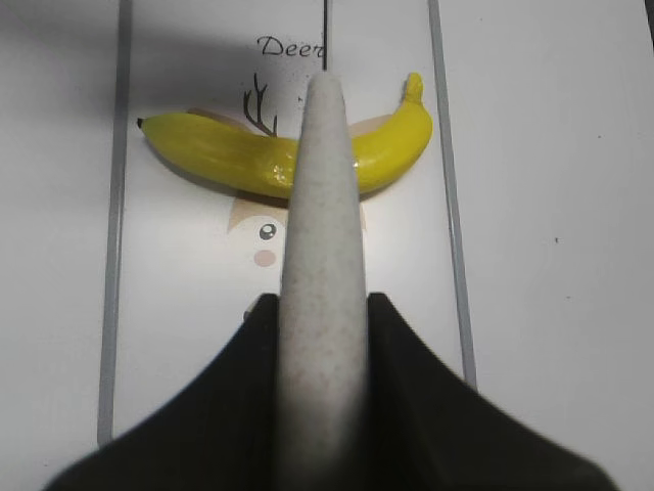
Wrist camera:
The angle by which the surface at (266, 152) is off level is 22 deg.
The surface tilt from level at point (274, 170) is 0 deg.
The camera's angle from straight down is 12 deg.
